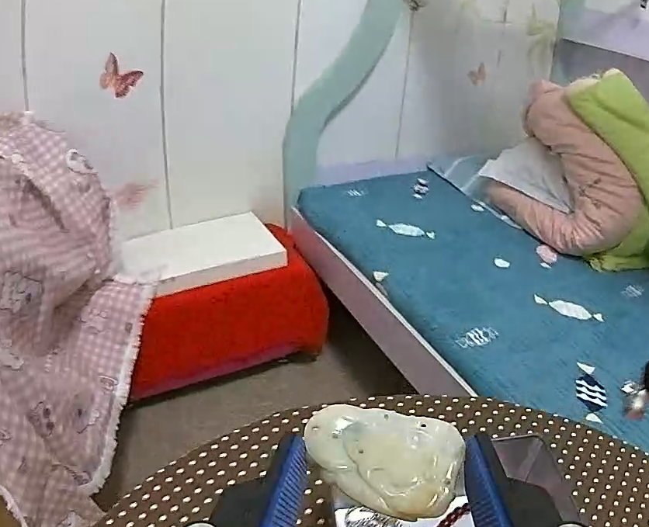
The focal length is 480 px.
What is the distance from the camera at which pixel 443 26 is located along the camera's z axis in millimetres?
1477

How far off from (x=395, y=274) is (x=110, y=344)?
0.713 meters

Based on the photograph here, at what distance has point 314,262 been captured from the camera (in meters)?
1.433

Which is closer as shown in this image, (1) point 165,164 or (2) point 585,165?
(2) point 585,165

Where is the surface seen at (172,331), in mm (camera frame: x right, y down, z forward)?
(-397, 166, 1189)

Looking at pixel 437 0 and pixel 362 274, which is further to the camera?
pixel 437 0

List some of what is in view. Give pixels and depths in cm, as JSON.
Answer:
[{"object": "dotted table", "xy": [617, 492], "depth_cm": 29.4}]

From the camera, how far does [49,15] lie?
0.991 m

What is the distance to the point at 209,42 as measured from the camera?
123.6cm

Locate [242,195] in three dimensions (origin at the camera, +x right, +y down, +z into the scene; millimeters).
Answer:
(-263, -218, 1503)

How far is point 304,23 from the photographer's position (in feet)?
4.315

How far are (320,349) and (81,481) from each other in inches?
33.93

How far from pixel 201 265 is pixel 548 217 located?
0.974 m

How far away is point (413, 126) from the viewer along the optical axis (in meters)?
1.626

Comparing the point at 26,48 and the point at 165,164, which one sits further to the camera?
the point at 165,164

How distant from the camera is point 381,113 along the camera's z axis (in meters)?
1.558

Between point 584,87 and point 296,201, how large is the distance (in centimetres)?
95.4

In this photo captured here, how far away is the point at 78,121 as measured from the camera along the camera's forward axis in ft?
3.851
